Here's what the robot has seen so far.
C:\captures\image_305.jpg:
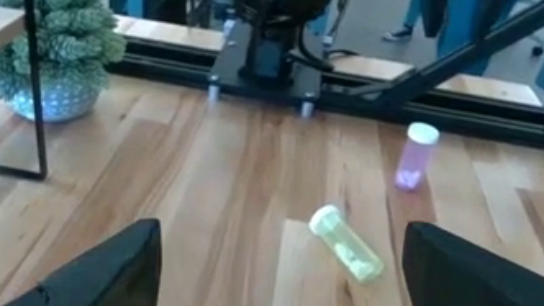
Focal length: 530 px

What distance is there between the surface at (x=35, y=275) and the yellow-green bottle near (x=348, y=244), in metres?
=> 0.229 meters
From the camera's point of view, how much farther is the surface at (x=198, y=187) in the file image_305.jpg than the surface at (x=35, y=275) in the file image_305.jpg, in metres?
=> by 0.110 meters
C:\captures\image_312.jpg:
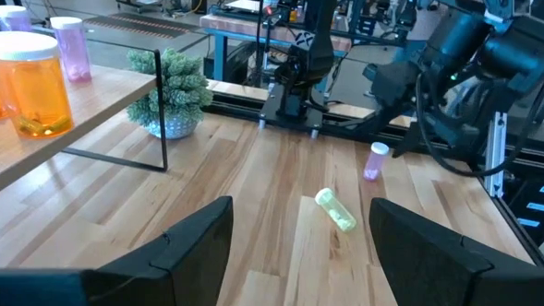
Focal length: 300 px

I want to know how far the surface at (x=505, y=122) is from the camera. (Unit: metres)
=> The camera is 0.520 meters from the surface at (x=505, y=122).
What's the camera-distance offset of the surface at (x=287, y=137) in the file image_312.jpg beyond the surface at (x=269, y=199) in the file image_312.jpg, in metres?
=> 0.156 meters behind.
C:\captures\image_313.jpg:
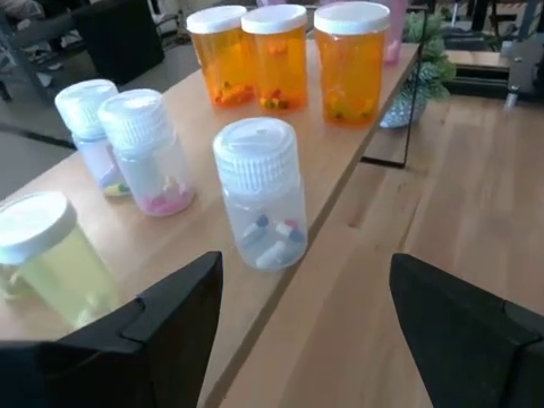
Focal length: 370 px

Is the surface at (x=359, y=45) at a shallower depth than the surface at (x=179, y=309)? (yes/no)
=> no
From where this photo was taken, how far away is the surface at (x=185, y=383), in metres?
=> It's roughly 0.075 meters from the lens.
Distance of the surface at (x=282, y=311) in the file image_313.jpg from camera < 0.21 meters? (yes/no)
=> no
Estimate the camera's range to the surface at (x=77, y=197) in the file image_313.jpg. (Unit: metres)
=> Its depth is about 0.232 meters.
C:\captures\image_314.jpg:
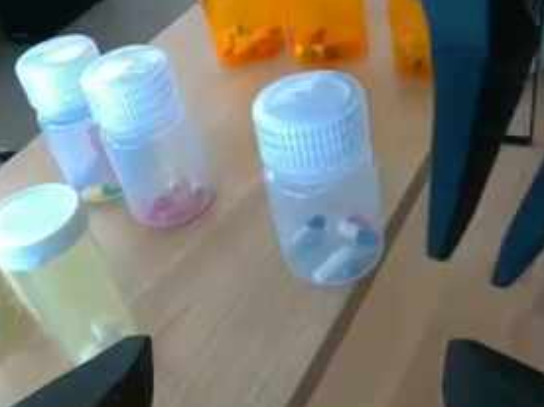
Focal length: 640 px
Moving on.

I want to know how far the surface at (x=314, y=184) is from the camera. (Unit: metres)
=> Looks like 0.182 meters.
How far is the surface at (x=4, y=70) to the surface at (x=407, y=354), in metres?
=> My estimate is 3.073 meters.
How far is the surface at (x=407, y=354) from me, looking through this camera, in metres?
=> Around 0.356 meters.
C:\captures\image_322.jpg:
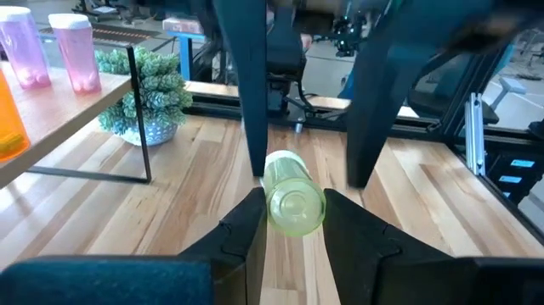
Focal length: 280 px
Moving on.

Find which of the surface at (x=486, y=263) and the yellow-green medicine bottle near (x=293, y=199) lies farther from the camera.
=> The yellow-green medicine bottle near (x=293, y=199) is more distant.
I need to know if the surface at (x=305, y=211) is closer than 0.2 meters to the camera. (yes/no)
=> yes
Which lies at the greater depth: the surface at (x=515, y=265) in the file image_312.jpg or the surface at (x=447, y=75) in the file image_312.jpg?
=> the surface at (x=447, y=75) in the file image_312.jpg
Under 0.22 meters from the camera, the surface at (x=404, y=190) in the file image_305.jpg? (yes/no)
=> no
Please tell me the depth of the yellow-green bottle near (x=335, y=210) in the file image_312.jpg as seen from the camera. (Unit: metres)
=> The depth is 0.408 meters.
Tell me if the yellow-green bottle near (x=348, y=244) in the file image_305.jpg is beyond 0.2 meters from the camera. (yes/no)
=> yes
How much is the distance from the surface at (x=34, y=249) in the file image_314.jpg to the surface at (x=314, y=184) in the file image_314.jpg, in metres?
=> Around 0.077 meters.
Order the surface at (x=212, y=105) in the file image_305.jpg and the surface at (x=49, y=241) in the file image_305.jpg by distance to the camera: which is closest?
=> The surface at (x=49, y=241) in the file image_305.jpg, it seems.
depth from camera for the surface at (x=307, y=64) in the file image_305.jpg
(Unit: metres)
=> Roughly 0.616 meters from the viewpoint.
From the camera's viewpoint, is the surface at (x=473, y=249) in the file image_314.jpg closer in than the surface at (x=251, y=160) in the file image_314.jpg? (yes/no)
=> no
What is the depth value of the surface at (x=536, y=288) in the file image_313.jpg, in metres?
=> The camera is 0.300 meters from the surface at (x=536, y=288) in the file image_313.jpg.
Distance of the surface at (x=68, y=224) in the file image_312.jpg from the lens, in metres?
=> I'd say 0.350 meters.
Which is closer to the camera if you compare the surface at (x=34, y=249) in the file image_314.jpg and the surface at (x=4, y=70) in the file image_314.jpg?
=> Going with the surface at (x=34, y=249) in the file image_314.jpg.
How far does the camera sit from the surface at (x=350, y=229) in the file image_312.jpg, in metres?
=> Around 0.391 meters.
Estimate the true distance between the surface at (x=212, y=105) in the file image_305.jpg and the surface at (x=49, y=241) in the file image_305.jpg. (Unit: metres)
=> I get 0.259 meters.
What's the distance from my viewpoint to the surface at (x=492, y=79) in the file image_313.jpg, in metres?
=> Somewhere near 0.553 meters.
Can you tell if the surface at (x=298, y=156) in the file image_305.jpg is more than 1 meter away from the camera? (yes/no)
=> no
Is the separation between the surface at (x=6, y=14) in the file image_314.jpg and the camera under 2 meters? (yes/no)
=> no
